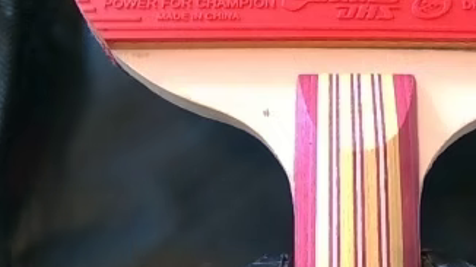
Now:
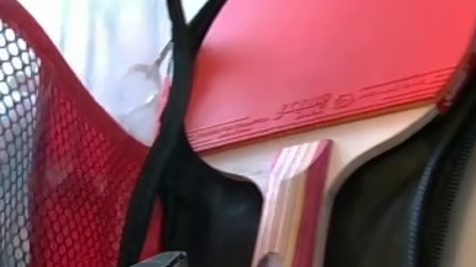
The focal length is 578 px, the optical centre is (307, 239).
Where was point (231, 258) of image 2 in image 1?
out of view
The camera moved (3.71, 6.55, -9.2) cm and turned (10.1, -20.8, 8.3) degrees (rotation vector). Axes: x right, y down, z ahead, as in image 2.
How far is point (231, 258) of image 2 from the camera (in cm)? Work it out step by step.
Match in image 1: out of view, so can't triangulate
Estimated depth ≈ 22.5 cm
